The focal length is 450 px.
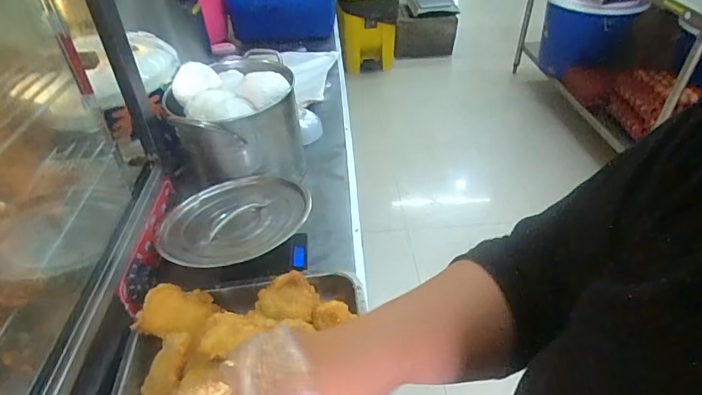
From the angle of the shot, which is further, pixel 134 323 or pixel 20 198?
pixel 20 198

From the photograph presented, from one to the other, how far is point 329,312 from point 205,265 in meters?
0.166

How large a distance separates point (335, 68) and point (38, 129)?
65.7cm

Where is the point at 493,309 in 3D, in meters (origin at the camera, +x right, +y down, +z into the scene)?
(0.111, 0.087, 0.348)

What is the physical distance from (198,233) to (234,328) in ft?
0.671

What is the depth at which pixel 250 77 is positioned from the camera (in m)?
0.709

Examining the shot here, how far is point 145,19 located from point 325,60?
0.424m

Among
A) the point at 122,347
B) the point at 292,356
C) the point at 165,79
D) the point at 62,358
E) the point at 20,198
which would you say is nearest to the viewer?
the point at 292,356

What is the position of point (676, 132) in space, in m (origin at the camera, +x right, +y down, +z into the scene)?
(0.215, -0.043, 0.296)

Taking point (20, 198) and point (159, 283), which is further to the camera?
point (20, 198)

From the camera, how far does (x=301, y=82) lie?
1.078m

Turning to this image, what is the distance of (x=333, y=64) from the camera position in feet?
3.652

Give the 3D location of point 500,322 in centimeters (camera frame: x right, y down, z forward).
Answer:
(11.8, 9.8, 35.1)

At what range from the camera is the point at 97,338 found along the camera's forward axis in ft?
1.705

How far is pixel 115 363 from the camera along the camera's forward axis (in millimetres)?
520

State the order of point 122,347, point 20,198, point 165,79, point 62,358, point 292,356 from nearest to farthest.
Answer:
point 292,356 → point 62,358 → point 122,347 → point 20,198 → point 165,79

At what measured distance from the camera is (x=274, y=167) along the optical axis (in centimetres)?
76.6

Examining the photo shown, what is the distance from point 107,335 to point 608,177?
1.795ft

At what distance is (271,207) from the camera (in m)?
0.674

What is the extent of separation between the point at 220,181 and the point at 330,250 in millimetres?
211

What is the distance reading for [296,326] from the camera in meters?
0.529

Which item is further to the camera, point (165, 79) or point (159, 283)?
point (165, 79)

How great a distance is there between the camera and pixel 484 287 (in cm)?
34.9
